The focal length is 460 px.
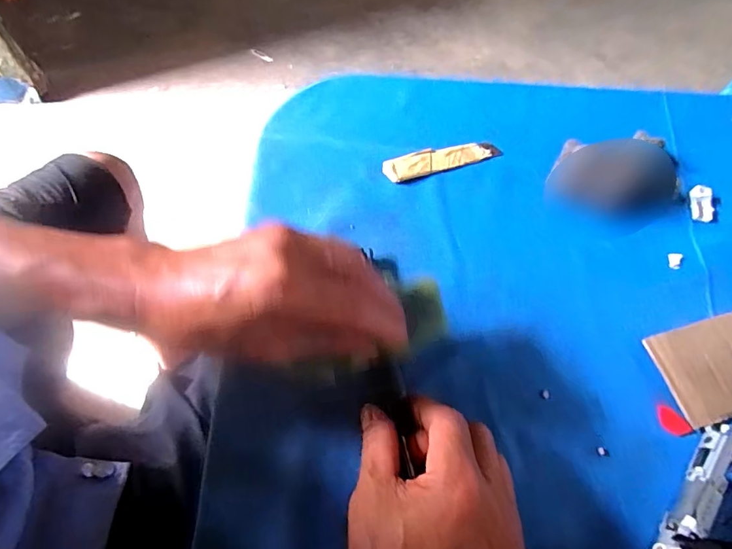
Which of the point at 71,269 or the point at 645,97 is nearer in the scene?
the point at 71,269

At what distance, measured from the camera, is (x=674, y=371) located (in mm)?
331

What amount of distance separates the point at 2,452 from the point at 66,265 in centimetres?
19.5

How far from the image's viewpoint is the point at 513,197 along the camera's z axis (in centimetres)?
40.1

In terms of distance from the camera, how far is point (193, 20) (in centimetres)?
149.4

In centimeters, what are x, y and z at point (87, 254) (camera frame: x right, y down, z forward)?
(-15.4, -1.1, 25.1)

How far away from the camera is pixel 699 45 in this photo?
187.9 centimetres

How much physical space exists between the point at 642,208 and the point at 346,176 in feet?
0.827

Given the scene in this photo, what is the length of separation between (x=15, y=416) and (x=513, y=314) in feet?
1.305

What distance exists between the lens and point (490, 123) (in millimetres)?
430

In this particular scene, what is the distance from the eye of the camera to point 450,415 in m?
0.265

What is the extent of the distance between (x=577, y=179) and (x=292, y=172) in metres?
0.246

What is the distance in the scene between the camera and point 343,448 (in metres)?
0.294

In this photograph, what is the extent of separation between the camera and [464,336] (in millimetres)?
341

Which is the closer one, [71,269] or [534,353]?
[71,269]

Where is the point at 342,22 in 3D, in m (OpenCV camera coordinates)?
(-0.076, -0.803, 1.476)

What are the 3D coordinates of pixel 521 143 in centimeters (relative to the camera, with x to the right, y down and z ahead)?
(14.2, -12.0, 42.6)

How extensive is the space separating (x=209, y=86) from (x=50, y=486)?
116.7 cm

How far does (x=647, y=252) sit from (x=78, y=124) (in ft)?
4.782

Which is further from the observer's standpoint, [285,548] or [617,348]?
[617,348]

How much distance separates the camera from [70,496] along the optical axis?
14.28 inches

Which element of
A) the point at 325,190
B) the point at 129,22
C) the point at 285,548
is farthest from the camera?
the point at 129,22

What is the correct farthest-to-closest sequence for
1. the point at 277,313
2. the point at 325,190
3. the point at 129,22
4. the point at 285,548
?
the point at 129,22 → the point at 325,190 → the point at 285,548 → the point at 277,313
